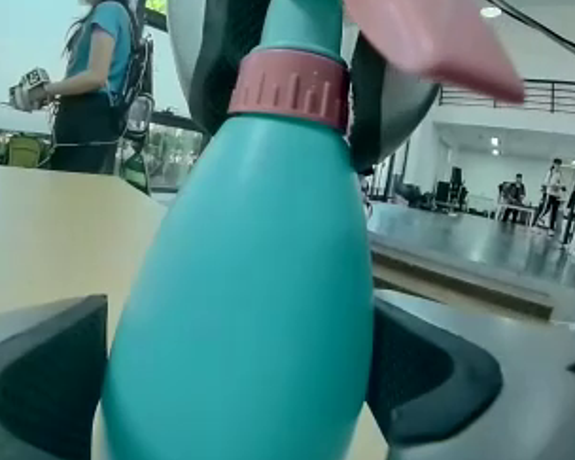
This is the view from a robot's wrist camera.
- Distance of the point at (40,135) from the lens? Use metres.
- Around 1.458 metres
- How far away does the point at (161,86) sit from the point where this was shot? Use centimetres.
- Around 205.0 centimetres
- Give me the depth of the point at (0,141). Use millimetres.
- Around 1303 millimetres
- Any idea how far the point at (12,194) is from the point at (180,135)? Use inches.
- Around 94.9 inches
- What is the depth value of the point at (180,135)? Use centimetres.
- Around 250.4 centimetres
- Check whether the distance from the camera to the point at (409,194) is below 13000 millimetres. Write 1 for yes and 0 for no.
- 1
